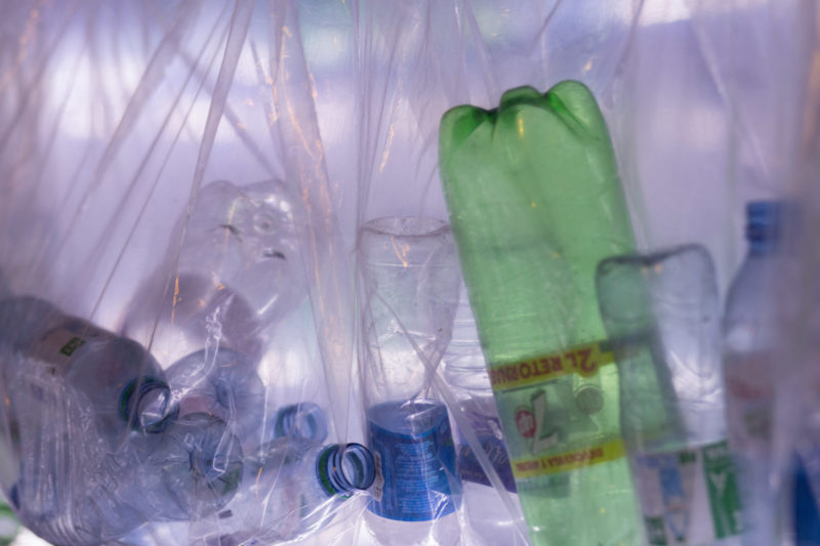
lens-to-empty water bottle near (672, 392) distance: 46.6 centimetres
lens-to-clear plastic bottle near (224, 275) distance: 65.9 centimetres
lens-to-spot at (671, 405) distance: 46.4 centimetres
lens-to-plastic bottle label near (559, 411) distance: 49.8 centimetres
